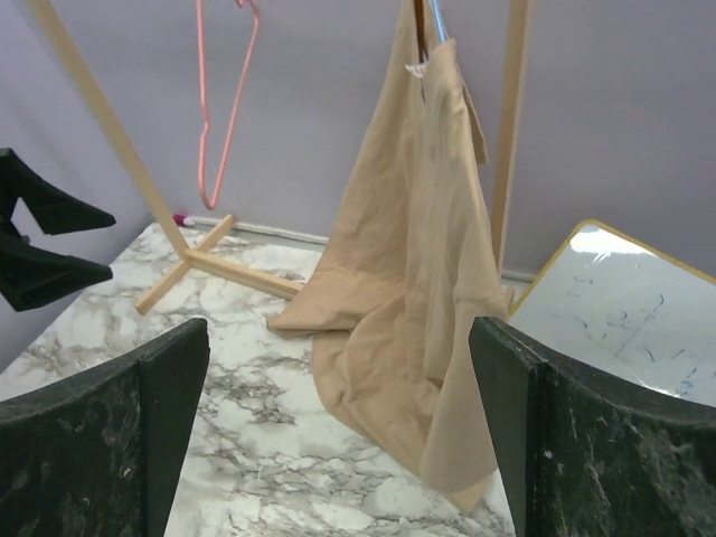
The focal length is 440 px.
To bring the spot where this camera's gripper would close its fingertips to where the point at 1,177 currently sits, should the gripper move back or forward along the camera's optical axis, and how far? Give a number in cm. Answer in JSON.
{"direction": "forward", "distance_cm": 28.3}

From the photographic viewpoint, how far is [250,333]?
2.424 feet

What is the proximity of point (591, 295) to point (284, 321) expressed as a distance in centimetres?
44.7

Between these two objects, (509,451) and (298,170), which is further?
(298,170)

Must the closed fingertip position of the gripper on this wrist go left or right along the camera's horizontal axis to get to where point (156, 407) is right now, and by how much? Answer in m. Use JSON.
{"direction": "left", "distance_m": 0.043}

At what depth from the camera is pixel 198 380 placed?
0.14 metres

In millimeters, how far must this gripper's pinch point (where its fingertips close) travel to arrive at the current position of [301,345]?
574

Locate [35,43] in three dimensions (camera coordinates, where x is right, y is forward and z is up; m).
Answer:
(-0.568, 0.761, 0.397)

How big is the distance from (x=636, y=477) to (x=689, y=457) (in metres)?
0.01

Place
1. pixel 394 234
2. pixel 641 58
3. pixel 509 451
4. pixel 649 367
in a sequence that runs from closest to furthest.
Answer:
pixel 509 451, pixel 641 58, pixel 649 367, pixel 394 234

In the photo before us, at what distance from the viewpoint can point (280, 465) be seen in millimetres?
579

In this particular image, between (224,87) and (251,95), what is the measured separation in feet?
0.16

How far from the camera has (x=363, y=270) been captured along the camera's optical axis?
707mm

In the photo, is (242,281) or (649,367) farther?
(242,281)

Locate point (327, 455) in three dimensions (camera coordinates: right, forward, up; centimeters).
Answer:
(-4.3, 57.9, -24.4)

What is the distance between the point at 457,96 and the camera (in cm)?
26.6

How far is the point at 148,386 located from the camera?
0.10 meters

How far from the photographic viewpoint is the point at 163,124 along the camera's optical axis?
2.720 ft

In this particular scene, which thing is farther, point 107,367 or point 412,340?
point 412,340

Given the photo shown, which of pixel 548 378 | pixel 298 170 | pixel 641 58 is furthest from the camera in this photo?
pixel 298 170

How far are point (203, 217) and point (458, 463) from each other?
0.83 metres

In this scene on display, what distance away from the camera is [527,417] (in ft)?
0.34

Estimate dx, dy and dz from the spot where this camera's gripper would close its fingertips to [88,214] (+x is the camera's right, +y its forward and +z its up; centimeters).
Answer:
(-29.9, 34.3, 8.2)

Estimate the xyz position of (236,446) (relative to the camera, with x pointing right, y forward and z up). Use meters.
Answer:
(-0.171, 0.605, -0.243)

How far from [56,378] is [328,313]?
47.9 cm

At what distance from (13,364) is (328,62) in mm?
746

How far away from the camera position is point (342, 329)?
2.327 ft
